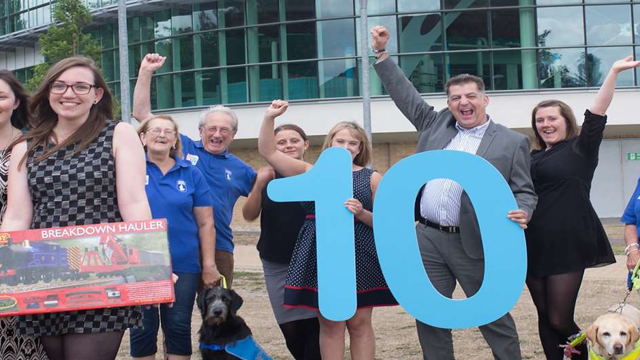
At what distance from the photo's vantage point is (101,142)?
169 inches

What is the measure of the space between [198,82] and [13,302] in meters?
29.3

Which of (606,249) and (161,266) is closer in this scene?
(161,266)

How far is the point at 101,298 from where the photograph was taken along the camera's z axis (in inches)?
162

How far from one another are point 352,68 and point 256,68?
3108 mm

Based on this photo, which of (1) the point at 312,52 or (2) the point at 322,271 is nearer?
(2) the point at 322,271

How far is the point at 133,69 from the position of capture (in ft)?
115

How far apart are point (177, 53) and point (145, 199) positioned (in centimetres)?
2982

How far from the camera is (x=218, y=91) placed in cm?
3274

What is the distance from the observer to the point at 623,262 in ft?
59.6

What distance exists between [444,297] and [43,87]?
116 inches

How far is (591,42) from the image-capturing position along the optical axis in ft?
99.1

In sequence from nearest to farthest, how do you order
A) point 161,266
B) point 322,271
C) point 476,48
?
point 161,266, point 322,271, point 476,48

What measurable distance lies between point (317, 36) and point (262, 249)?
24776 mm

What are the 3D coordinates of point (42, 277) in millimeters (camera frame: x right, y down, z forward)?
(-1104, 389, 4116)

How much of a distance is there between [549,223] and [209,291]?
2158mm

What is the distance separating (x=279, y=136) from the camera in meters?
6.88

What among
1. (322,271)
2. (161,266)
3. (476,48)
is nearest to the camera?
(161,266)

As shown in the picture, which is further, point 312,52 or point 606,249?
point 312,52

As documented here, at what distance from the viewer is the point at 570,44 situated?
99.5ft

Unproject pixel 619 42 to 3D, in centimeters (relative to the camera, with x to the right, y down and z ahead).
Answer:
(880, -403, 3018)

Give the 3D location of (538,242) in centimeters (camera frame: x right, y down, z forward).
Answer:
(137, 39, 647)

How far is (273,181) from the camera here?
6385mm
